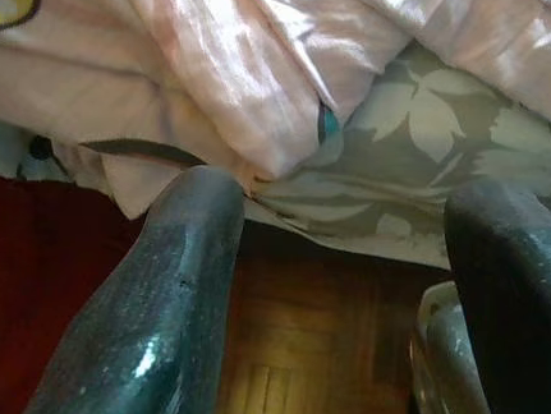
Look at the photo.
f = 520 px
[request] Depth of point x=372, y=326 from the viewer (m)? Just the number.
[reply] 0.671
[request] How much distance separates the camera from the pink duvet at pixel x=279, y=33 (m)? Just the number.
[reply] 0.246
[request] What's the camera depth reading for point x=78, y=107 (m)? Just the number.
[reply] 0.281
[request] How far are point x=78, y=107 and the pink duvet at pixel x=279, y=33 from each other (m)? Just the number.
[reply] 0.118
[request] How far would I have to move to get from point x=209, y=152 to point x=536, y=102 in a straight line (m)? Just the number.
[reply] 0.183
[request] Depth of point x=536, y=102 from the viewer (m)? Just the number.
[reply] 0.268
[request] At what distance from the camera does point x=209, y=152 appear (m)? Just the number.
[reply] 0.294
